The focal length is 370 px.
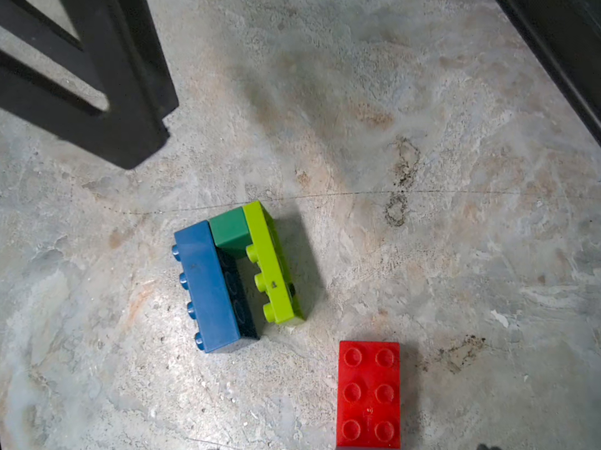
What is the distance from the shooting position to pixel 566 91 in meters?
0.223

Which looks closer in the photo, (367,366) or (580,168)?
(367,366)

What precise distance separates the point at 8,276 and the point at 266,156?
0.173 meters

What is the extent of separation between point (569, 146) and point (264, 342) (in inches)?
8.29

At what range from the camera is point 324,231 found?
0.223 meters

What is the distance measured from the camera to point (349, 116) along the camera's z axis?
0.241 metres

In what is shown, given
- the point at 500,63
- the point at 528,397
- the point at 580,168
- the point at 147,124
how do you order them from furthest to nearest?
the point at 500,63 → the point at 580,168 → the point at 528,397 → the point at 147,124

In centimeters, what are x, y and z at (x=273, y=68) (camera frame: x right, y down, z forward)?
(-1.6, -9.5, 25.9)

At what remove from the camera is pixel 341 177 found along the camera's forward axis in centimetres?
23.0

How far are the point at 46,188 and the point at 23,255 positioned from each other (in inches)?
1.64

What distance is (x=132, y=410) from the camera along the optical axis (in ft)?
0.702

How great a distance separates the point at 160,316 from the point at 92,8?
0.164m

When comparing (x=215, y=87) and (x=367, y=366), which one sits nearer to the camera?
(x=367, y=366)

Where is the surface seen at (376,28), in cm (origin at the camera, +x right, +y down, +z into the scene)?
(5.2, -12.1, 25.6)

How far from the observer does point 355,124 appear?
9.38 inches

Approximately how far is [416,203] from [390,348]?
0.081 metres

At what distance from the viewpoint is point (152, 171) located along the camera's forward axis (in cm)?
25.3

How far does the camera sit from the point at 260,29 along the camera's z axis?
0.269 meters

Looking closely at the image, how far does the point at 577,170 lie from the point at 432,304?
0.115 metres

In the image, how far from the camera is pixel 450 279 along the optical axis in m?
0.203

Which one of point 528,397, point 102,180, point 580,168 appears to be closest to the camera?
point 528,397

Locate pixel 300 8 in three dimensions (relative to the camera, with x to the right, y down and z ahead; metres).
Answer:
(0.002, -0.137, 0.270)

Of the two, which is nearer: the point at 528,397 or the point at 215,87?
the point at 528,397
